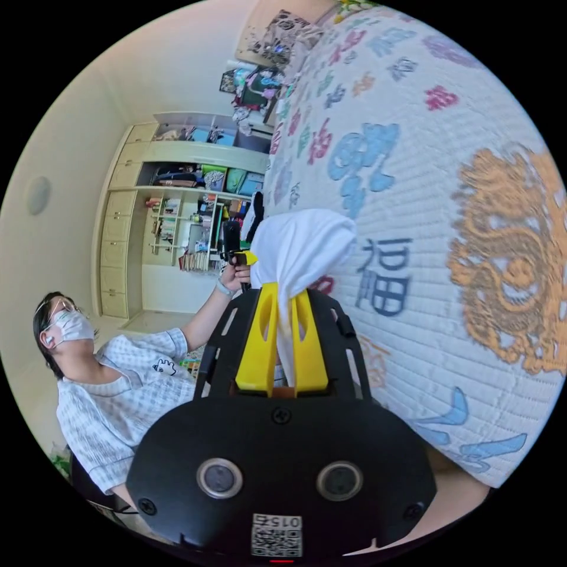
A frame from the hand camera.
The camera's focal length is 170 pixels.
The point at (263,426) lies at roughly 4 cm from the camera.
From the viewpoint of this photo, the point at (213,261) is 279 cm away.
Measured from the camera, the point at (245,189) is 262 cm away.
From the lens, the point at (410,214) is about 14 cm away.
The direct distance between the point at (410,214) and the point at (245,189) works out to 310 cm.
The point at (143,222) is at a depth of 245 cm.
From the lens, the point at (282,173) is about 61 cm away.
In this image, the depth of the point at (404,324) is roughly 15 cm.
